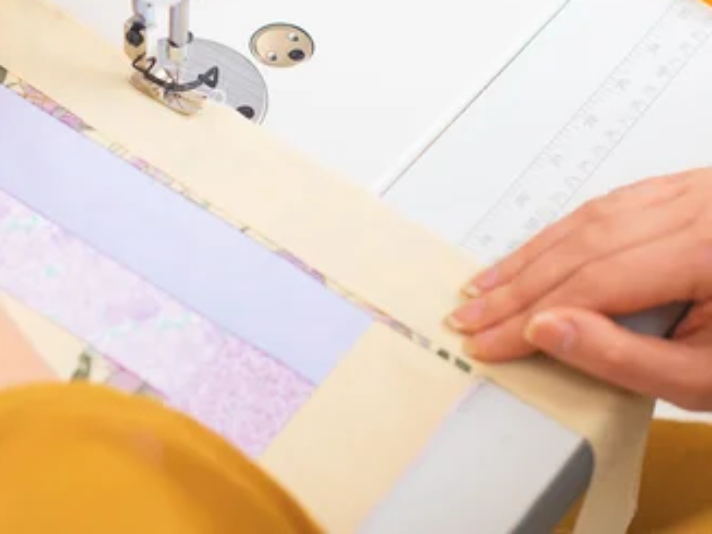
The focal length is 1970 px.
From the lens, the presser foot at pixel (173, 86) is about 0.715 m away.
